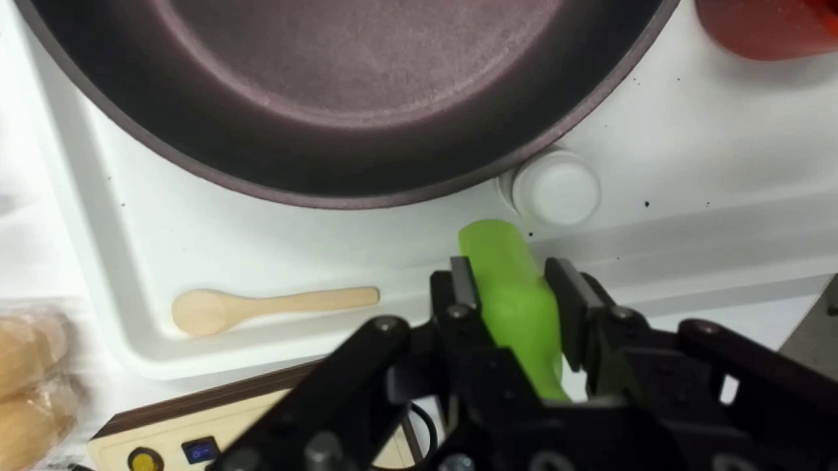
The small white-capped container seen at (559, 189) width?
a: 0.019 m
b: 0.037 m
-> b
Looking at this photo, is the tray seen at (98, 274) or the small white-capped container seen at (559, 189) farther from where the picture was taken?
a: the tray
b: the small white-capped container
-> a
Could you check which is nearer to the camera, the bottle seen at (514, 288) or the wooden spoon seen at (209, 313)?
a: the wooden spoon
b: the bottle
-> b
